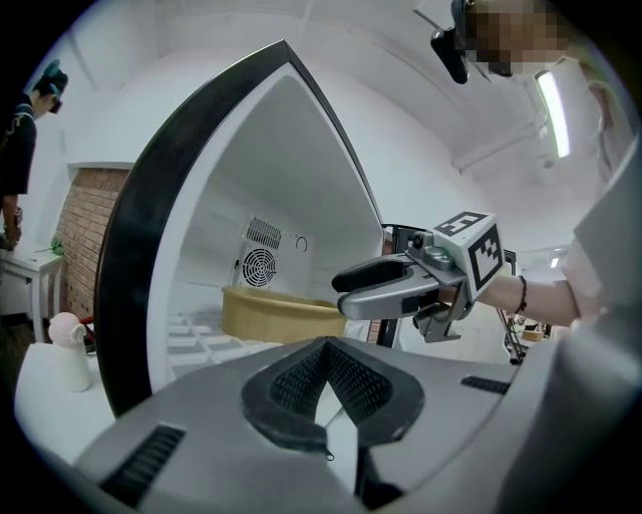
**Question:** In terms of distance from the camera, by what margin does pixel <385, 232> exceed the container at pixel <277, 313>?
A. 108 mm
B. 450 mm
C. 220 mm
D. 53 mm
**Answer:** C

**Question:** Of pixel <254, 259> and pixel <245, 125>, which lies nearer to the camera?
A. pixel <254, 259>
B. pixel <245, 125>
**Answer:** B

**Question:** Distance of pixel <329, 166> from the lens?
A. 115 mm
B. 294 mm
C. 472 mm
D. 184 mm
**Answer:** D

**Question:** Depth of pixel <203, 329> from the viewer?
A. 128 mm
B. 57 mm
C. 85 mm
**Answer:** A

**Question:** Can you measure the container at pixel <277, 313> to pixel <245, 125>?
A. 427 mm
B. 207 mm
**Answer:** B

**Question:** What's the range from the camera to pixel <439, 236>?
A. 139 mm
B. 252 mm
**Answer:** A

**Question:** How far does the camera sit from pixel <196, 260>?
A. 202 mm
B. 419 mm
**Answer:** A

